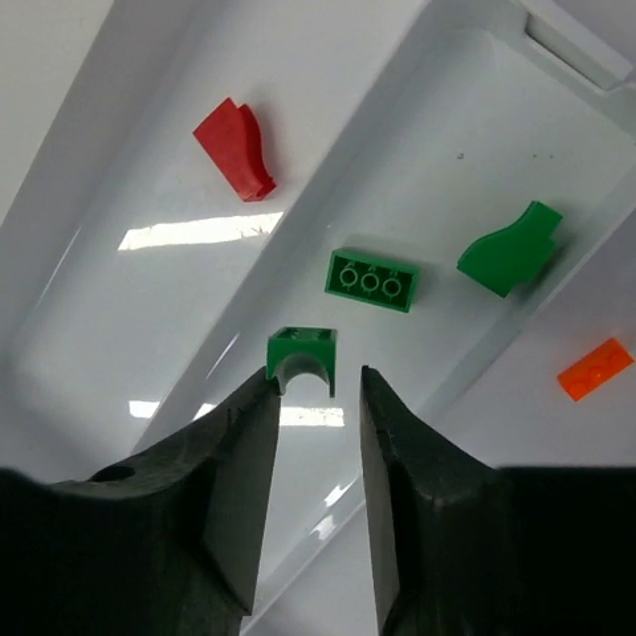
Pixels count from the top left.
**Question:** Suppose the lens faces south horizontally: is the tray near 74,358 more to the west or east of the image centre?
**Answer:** east

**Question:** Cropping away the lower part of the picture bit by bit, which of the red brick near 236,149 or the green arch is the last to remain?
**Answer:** the red brick

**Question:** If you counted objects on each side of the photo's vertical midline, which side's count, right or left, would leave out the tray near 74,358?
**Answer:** right

